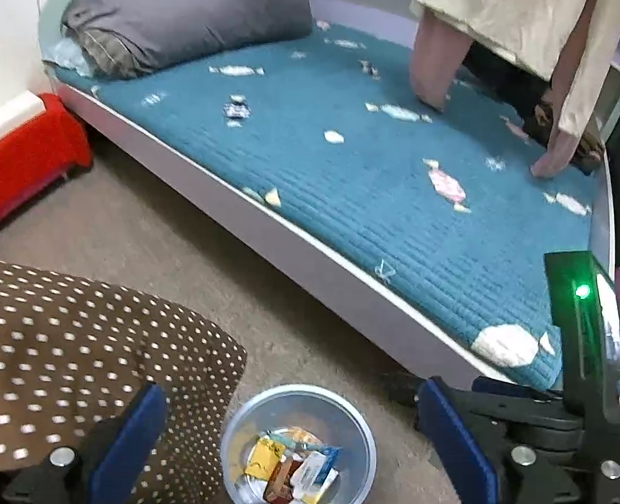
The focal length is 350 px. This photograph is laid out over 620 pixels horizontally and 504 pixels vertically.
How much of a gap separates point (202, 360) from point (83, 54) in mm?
1307

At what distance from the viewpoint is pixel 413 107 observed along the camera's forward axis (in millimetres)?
899

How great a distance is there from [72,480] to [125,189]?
1.341 meters

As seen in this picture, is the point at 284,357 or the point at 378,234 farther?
the point at 284,357

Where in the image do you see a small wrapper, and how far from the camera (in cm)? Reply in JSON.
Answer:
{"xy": [238, 109], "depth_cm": 79.3}

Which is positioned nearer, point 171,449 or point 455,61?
point 171,449

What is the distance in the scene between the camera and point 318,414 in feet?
1.986

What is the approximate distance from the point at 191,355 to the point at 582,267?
0.275 m

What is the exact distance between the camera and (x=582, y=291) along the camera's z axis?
13.2cm

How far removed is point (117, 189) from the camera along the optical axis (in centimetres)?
119.0

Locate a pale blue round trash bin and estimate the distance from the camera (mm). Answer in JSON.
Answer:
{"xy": [348, 424], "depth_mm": 549}

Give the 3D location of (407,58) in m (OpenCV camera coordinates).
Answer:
(0.401, -0.791, 1.226)

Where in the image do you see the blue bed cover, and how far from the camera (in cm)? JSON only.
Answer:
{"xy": [345, 182], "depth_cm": 63.1}

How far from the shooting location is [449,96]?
3.310ft

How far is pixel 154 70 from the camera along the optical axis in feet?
3.055

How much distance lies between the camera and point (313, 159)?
672 millimetres

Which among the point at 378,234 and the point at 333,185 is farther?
the point at 333,185

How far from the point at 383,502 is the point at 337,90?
106.9cm

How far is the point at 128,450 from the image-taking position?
0.074m

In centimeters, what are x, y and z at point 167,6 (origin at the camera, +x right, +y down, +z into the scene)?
(-43.8, -81.6, 85.9)

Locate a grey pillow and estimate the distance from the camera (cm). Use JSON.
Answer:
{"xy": [186, 17], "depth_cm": 90.0}
